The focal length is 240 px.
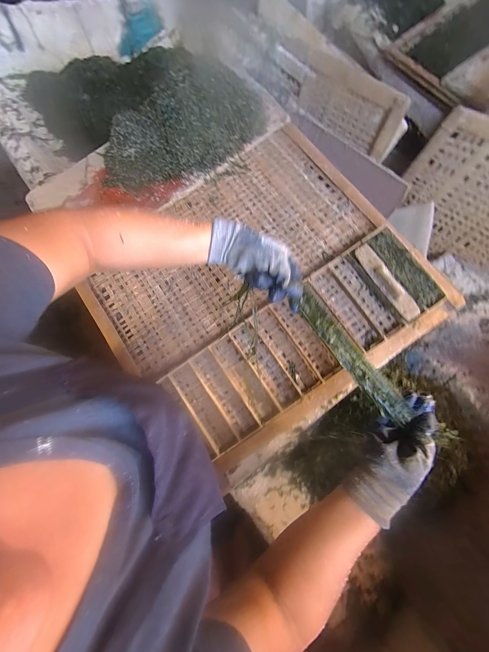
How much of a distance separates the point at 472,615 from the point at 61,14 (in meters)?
2.17

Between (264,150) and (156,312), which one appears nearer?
(156,312)

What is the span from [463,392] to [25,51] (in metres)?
2.17

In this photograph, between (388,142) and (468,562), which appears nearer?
(468,562)

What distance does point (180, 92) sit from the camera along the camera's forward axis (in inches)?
23.83

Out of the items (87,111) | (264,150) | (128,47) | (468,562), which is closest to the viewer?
(468,562)

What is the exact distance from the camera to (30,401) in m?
0.20

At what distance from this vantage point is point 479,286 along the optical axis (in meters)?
0.80

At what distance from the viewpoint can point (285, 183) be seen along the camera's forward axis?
27.26 inches

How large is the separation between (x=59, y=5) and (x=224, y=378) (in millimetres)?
1594

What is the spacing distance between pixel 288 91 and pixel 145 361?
115.8 cm

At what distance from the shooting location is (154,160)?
0.69 meters

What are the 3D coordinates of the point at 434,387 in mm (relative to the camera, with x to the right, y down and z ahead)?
(604, 195, 751)

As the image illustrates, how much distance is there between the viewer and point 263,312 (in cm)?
60.7

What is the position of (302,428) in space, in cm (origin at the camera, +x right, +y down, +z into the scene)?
(14.2, 25.1, 57.7)

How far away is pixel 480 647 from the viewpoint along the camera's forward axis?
15.49 inches

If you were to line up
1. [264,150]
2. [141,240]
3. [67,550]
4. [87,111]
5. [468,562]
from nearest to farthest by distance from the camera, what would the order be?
[67,550] < [141,240] < [468,562] < [264,150] < [87,111]

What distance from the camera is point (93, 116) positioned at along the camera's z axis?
994 millimetres

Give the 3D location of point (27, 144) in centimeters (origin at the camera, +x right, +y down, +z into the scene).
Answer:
(-87.2, -72.8, 95.1)

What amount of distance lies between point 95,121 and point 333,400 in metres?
1.41

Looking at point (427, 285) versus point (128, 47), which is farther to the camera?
point (128, 47)

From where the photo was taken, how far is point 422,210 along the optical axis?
2.491 feet

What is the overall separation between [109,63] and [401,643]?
2083 mm
